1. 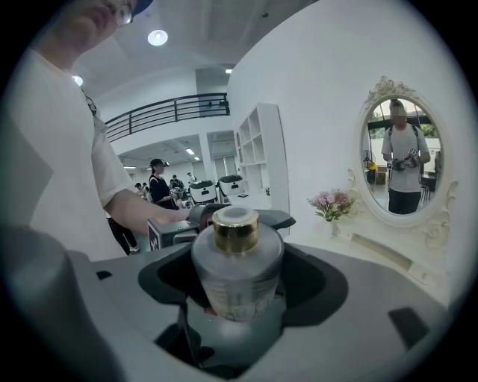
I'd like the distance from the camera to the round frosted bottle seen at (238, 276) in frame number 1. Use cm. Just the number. 5.3
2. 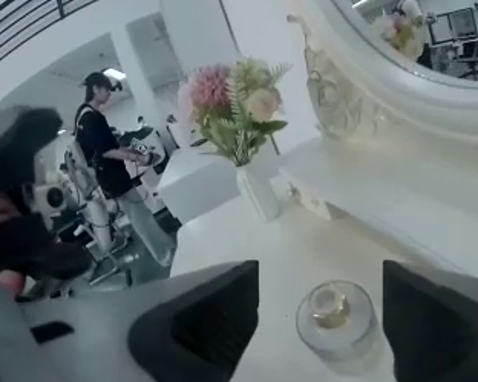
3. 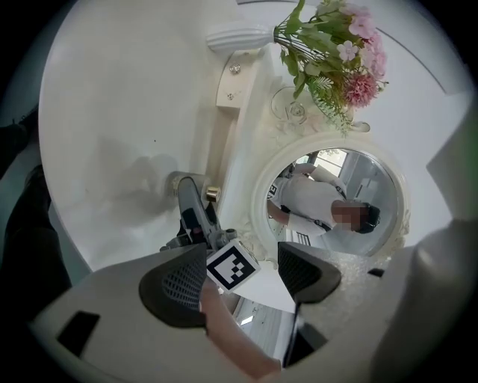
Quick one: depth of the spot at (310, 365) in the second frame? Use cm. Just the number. 20.1
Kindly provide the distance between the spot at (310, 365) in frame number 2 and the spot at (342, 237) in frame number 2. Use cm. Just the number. 17.9
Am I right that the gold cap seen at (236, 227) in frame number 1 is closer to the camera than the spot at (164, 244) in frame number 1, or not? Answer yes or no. Yes.
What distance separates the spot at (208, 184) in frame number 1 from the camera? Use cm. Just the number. 231.5
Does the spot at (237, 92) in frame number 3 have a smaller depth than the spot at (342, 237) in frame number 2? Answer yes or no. Yes.
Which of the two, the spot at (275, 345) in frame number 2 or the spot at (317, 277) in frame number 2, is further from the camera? spot at (317, 277) in frame number 2
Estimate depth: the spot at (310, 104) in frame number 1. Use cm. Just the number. 65.4
